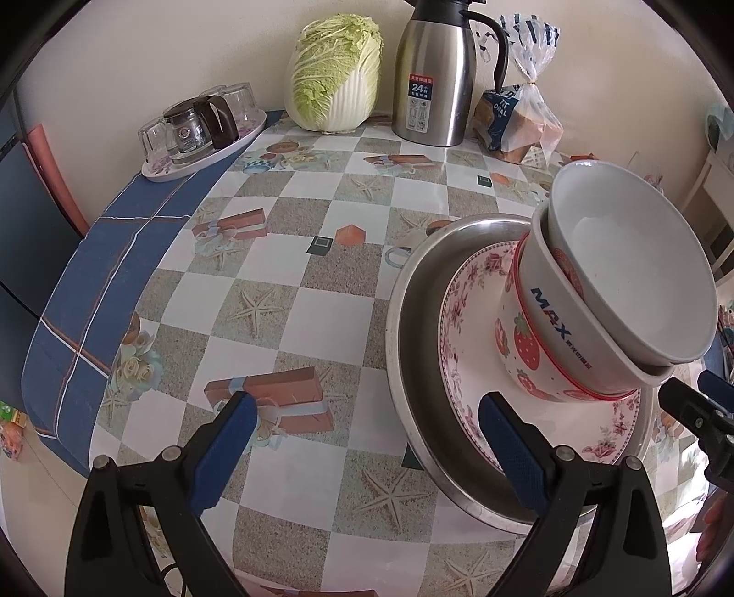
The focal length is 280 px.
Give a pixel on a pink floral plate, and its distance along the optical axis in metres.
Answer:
(464, 322), 0.180 metres

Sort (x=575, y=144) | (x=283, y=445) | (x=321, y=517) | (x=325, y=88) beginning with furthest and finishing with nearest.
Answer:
(x=575, y=144) > (x=325, y=88) > (x=283, y=445) > (x=321, y=517)

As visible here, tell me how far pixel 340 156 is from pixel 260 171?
11.5 cm

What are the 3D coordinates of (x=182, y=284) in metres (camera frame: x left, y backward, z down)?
(0.189, -0.244, -0.033)

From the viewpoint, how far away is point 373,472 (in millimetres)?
169

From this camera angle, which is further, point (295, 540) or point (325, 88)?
point (325, 88)

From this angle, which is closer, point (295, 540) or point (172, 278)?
point (295, 540)

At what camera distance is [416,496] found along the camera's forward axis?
160 mm

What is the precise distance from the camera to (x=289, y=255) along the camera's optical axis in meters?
0.26

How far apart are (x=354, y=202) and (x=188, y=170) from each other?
0.31 m

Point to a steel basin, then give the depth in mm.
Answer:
(413, 322), 161 mm

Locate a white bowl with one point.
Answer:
(629,276)

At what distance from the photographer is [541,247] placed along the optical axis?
0.313 ft

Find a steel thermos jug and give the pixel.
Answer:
[436, 74]

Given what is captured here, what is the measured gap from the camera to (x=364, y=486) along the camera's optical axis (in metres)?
0.16

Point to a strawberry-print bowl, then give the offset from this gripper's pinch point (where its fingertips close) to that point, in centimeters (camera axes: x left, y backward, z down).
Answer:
(537, 340), offset (-7.7, 2.1, -2.4)

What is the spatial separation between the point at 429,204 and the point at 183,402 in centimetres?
31.9

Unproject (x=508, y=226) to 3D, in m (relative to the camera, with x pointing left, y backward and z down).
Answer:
(-0.117, -0.202, -0.073)

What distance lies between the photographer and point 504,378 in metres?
0.17

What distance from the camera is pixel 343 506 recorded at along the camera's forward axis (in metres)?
0.16

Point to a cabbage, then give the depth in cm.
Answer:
(337, 74), 28.3 cm

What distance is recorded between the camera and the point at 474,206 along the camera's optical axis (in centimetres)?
30.3

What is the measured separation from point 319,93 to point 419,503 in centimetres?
48.1
